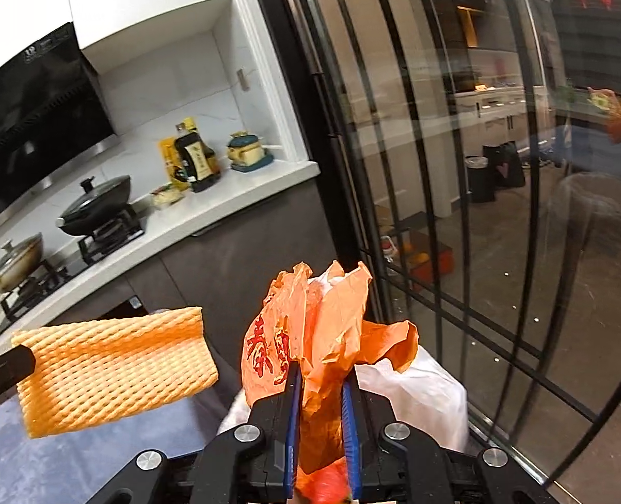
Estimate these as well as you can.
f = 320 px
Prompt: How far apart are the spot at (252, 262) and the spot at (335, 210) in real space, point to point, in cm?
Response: Roughly 31.4 cm.

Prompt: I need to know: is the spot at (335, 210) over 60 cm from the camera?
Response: Yes.

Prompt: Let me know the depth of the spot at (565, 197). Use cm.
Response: Roughly 34.7 cm.

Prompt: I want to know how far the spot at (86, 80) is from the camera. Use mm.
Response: Roughly 780 mm.

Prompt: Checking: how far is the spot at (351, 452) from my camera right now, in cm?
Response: Roughly 6.8 cm.

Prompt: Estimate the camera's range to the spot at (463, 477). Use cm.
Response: Roughly 5.5 cm.

